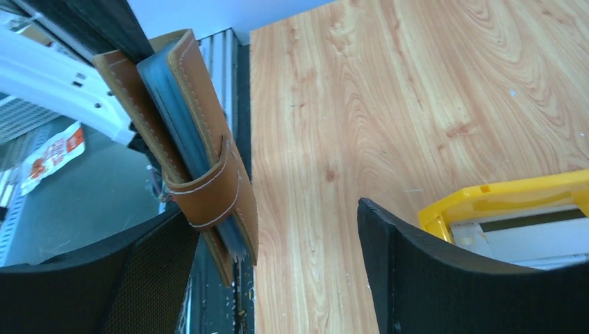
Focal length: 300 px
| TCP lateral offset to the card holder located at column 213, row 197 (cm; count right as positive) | -2.3 |
